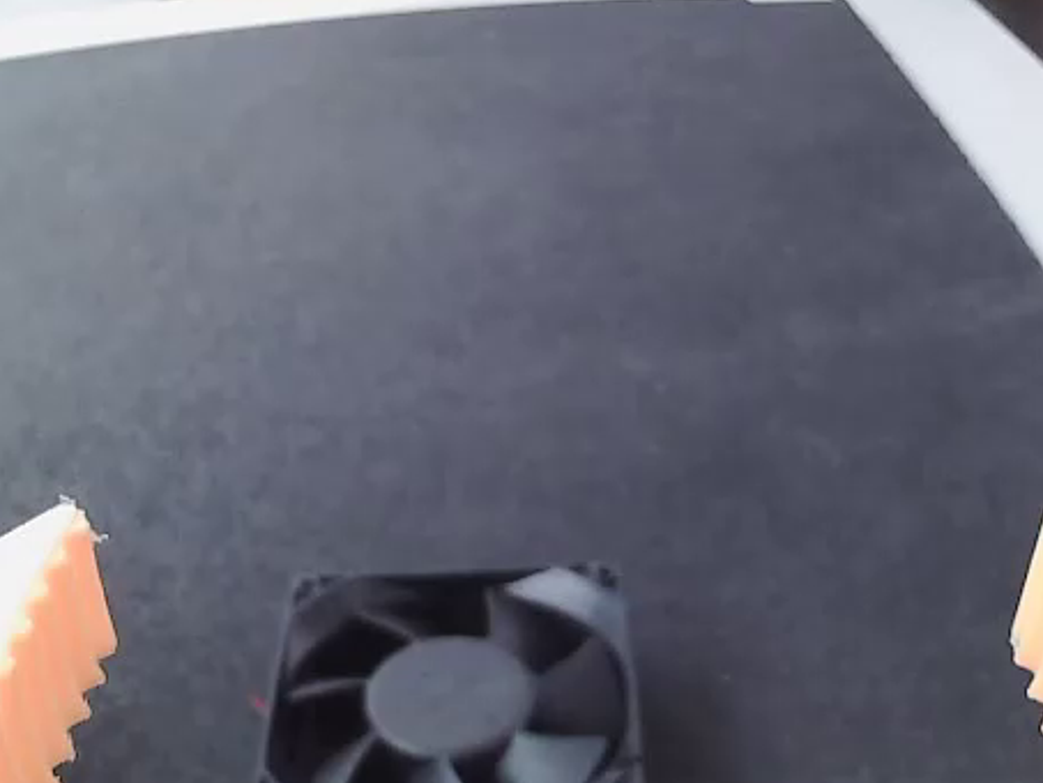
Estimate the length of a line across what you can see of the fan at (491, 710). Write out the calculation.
True size ≈ 9.1 cm
Edge pixels: (268, 721), (634, 704)
Size in pixels = sqrt((634 - 268)^2 + (721 - 704)^2) = 366 px
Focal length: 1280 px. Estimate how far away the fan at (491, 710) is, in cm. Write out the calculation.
Depth = focal length * true size / size in pixels = 1280 * 9.1 / 366 = 31.8 cm
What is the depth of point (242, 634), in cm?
37.4
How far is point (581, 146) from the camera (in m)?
0.69
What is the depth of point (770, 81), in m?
0.77
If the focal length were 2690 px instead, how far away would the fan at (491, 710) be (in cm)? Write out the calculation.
Depth = focal length * true size / size in pixels = 2690 * 9.1 / 366 = 66.9 cm
